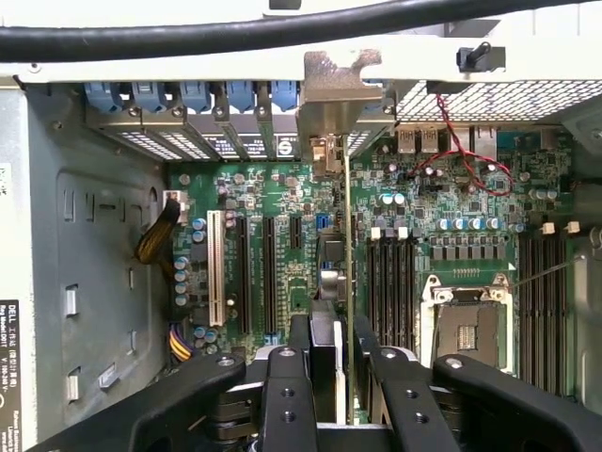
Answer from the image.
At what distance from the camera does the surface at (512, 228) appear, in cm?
roughly 29.5 centimeters

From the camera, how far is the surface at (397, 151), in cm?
roughly 27.6 centimeters

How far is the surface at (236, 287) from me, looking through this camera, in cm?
roughly 28.6 centimeters

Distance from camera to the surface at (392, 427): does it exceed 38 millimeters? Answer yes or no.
yes

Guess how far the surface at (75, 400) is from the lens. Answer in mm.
roughly 166 millimeters

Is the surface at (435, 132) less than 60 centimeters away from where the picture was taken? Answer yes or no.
yes

